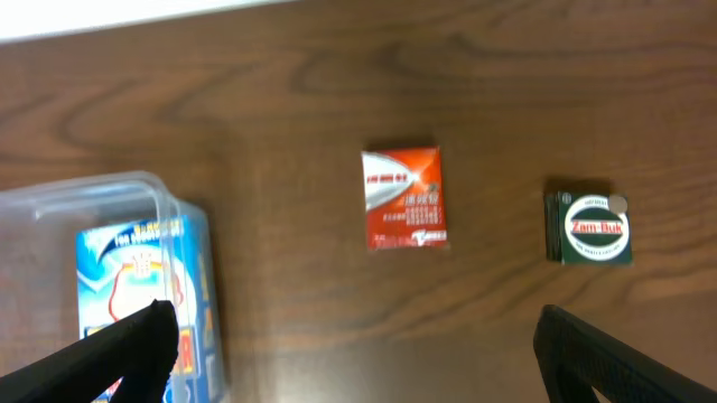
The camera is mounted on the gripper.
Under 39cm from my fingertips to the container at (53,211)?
Yes.

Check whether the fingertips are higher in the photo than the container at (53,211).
No.

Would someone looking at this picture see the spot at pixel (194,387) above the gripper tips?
No.

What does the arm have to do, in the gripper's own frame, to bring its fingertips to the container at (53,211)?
Go 23.3cm to the left, 5.1cm down and 17.5cm forward.

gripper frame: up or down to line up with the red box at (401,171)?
For pointing at the red box at (401,171), the required vertical shift in the gripper's frame is down.

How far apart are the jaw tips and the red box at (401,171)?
Something like 23.5cm.

